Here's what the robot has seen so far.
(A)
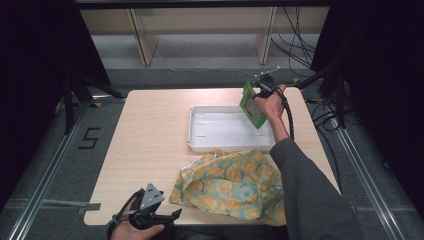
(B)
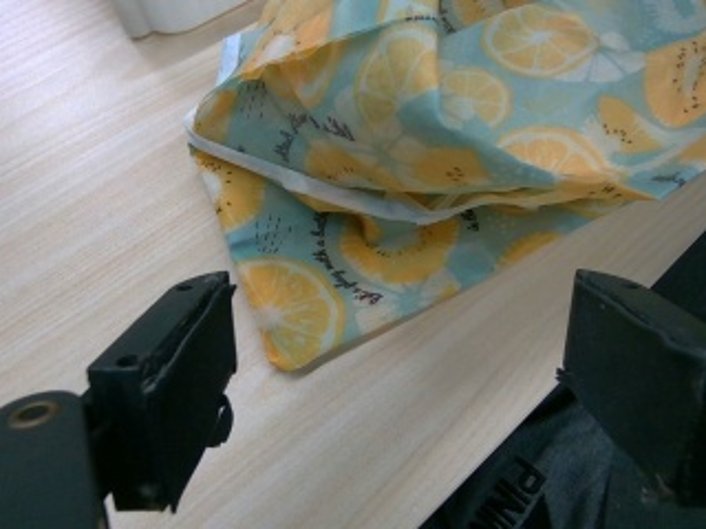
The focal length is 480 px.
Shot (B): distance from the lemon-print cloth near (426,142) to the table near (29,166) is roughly 19 cm
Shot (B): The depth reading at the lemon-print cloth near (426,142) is 13 cm.
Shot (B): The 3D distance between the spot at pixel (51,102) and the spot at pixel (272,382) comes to 18 cm.
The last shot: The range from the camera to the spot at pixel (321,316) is 18 cm.
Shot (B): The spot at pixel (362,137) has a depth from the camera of 14 cm.
